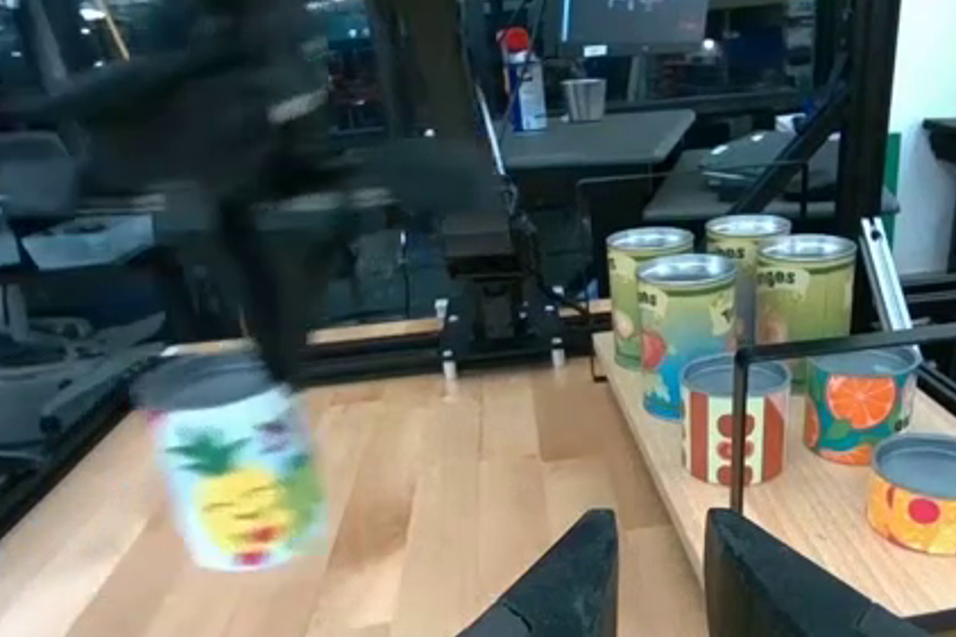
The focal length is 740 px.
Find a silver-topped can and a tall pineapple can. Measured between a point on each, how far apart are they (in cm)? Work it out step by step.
Silver-topped can: at (685, 284), depth ≈ 45.6 cm
Tall pineapple can: at (639, 243), depth ≈ 56.1 cm
Difference across the image ≈ 5.3 cm
Depth difference = 56.1 − 45.6 = 10.5 cm
Distance = √(difference across the image² + depth difference²) = √(5.3² + 10.5²) = 11.8 cm
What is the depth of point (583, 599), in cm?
7.5
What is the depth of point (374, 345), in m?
0.764
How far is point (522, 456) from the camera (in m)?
0.565
